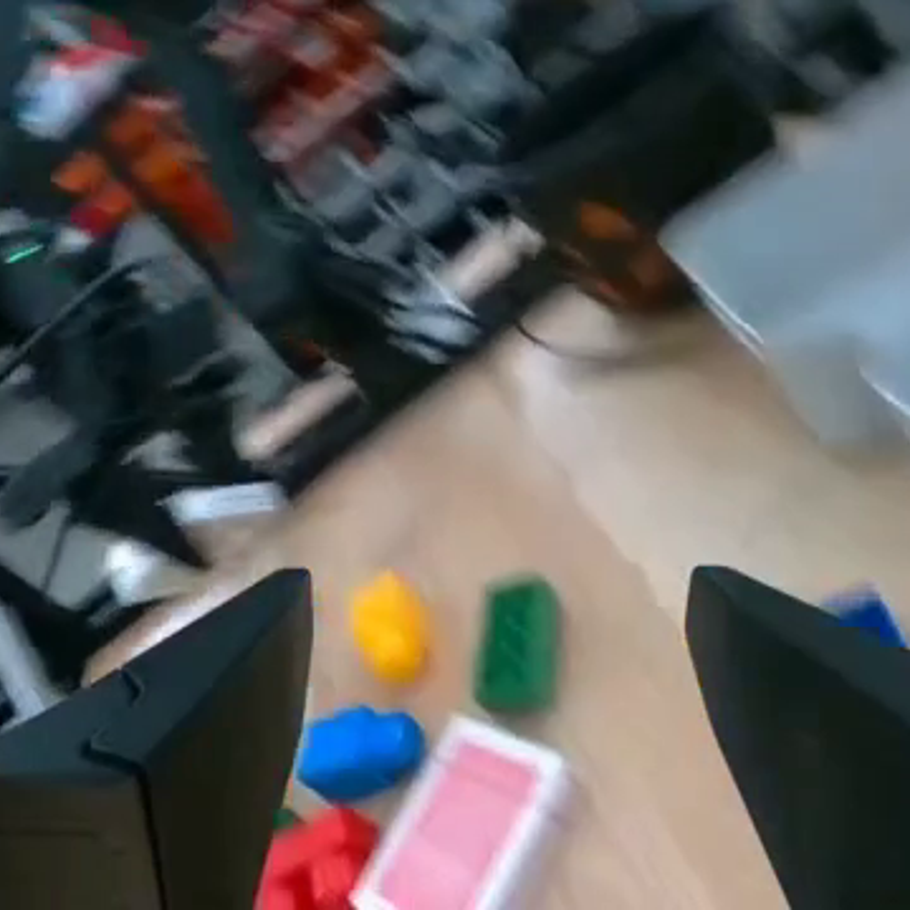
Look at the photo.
Q1. Ignore everything else; how wide is the green block at (519, 655)? Measure in metres. Just the number.
A1. 0.036

Q2. Find the distance between the white bin at (837, 241) and the green block at (519, 655). Measure in metres. Just the number.
A2. 0.277

